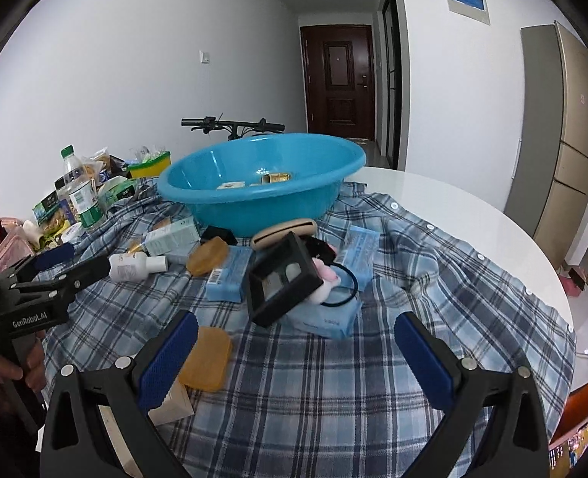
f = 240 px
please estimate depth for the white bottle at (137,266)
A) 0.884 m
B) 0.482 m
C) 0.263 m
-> C) 0.263 m
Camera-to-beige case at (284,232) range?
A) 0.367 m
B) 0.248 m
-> B) 0.248 m
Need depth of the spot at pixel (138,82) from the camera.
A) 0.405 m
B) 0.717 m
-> B) 0.717 m
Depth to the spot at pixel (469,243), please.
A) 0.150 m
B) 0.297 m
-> B) 0.297 m
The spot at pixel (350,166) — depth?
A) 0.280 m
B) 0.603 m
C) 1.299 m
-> A) 0.280 m
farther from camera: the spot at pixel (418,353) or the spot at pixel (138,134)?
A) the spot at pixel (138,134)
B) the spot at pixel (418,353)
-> A) the spot at pixel (138,134)
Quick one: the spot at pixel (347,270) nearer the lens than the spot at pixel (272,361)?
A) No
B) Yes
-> A) No
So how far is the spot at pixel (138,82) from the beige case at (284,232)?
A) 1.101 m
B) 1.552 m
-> A) 1.101 m
